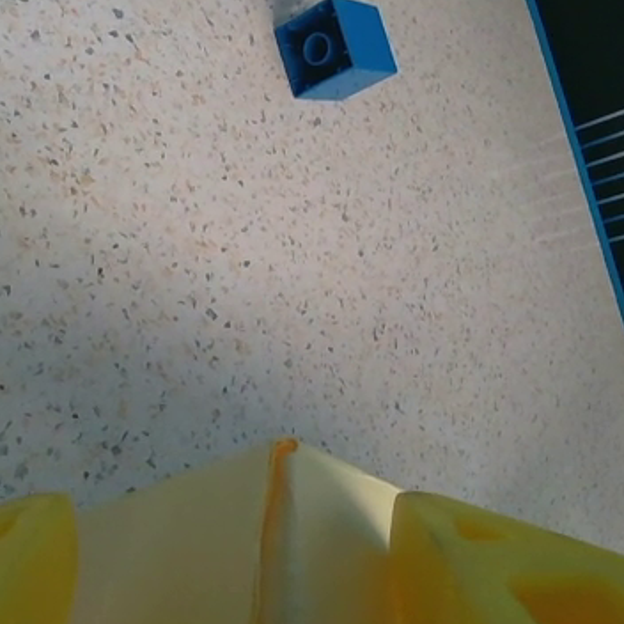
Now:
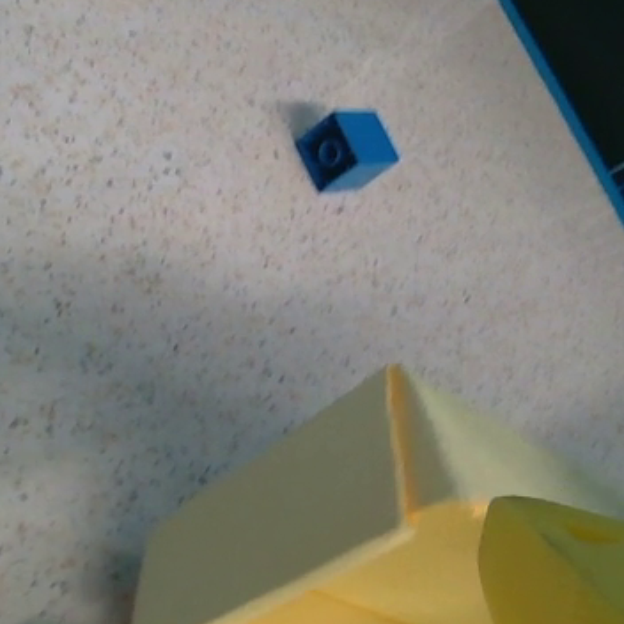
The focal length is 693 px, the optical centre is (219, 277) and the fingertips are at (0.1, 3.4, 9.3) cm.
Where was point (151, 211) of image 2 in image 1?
[88, 84]
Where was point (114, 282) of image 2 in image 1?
[29, 176]
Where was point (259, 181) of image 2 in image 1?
[229, 69]
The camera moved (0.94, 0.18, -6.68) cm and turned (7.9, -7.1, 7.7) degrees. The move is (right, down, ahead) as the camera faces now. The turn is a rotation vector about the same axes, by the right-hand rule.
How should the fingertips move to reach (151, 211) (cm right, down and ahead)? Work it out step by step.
Match in image 1: (88, 84)
Lens distortion: small, but the point shifts too little to triangulate reliably
Depth by eye ~ 29.1 cm
Right of the camera = (x - centre x) * depth / focal length = (151 - 219) * 29.1 / 693 = -2.9 cm
Down from the camera = (y - centre y) * depth / focal length = (211 - 277) * 29.1 / 693 = -2.8 cm
From the fingertips = (right, down, depth) - fingertips = (-2.9, -2.8, 29.1) - (0.1, 3.4, 9.3) = (-3.0, -6.2, 19.8) cm
Between the fingers? no
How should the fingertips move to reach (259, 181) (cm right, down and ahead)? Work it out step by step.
Match in image 1: (229, 69)
Lens distortion: small
Without the rotation = (229, 69) rotated by (-7.9, 7.1, -7.7) degrees = (293, 163)
Parallax in x = 293 - 259 = 34 px
Pixels from centre = 293 - 219 = 74 px
Depth = (focal length * move right - pixels from centre * move ahead) / parallax = (693 * 0.94 - 74 * (-6.68)) / 34 = (651.42 - (-494.32)) / 34 = 1145.74 / 34 = 33.7 cm
Right of the camera = (x - centre x) * depth / focal length = (259 - 219) * 33.7 / 693 = 1.9 cm
Down from the camera = (y - centre y) * depth / focal length = (181 - 277) * 33.7 / 693 = -4.7 cm
From the fingertips = (right, down, depth) - fingertips = (1.9, -4.7, 33.7) - (0.1, 3.4, 9.3) = (1.8, -8.1, 24.4) cm
Between the fingers? no
